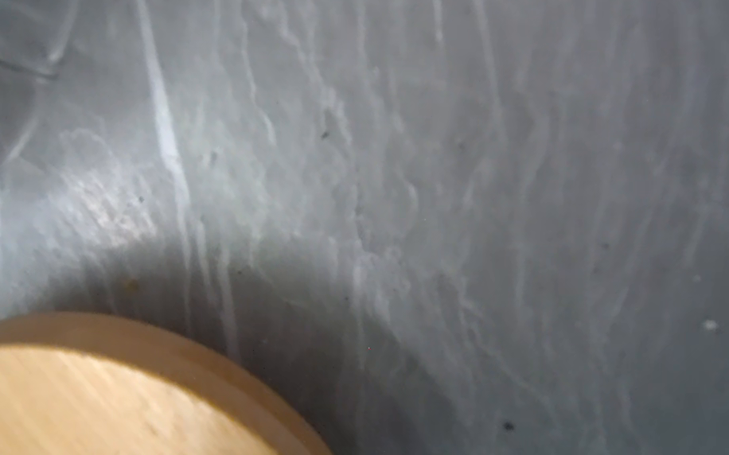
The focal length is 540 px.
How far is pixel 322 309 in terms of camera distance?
9.4 centimetres

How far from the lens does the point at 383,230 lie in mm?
91

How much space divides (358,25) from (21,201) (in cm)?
6.5

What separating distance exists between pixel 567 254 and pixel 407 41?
4.0 centimetres

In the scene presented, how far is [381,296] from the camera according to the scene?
0.09 meters

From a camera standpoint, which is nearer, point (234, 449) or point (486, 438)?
point (234, 449)

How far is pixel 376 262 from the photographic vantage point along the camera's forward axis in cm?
9.2

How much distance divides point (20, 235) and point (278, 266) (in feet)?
0.16

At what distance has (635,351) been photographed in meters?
0.09

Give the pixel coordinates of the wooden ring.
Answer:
[95, 431]

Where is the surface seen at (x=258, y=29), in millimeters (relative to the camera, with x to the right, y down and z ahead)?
(-17, -28, 84)

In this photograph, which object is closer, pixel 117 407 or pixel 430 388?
pixel 117 407

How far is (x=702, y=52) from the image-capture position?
0.08m

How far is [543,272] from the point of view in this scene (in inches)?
3.58

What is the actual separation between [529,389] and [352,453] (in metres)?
0.04

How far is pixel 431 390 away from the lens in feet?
0.32

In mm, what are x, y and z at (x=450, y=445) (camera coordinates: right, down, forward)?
(16, 39, 99)
